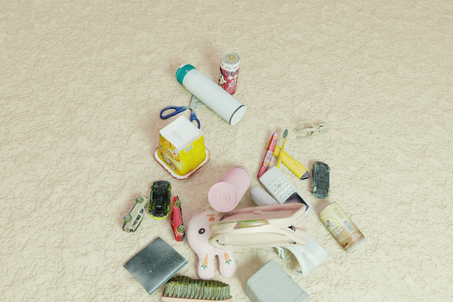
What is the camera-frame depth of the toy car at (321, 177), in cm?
102.2
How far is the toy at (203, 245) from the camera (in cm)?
88.3
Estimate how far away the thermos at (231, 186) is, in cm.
89.5
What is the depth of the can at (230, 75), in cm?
109.1
